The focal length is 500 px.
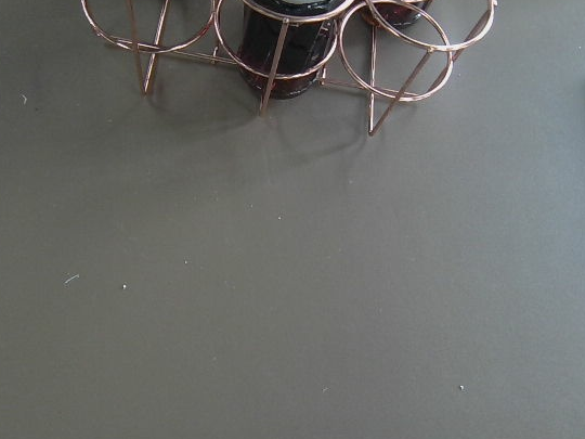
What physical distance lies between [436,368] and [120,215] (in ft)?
0.808

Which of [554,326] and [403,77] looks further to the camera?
[403,77]

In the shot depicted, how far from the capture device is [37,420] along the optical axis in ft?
0.997

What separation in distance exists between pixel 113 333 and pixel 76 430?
0.060 m

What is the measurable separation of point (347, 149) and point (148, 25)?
0.606ft

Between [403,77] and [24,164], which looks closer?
[24,164]

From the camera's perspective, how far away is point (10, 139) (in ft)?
1.150

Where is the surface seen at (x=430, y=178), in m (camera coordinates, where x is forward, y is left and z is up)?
(0.404, -0.111, 0.033)

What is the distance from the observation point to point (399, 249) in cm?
38.0

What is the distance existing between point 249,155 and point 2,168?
0.556 feet

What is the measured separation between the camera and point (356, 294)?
364 millimetres

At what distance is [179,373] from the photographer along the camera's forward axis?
1.071 ft

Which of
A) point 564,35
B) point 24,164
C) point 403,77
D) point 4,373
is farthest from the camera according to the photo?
point 564,35

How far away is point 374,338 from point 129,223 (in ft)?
0.619

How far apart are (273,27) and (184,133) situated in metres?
0.106

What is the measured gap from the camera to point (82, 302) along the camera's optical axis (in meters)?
0.328

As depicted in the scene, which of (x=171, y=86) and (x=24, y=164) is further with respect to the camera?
(x=171, y=86)

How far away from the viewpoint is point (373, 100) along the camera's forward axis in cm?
41.2

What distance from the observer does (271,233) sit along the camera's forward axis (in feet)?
1.199

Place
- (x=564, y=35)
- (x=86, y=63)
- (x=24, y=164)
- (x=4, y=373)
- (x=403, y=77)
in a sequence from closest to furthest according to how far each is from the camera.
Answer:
(x=4, y=373), (x=24, y=164), (x=86, y=63), (x=403, y=77), (x=564, y=35)

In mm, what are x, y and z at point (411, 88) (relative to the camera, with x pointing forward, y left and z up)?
(425, -101, 111)

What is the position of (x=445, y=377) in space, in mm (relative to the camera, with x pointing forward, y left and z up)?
(358, -109, -112)

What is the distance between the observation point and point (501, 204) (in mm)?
409
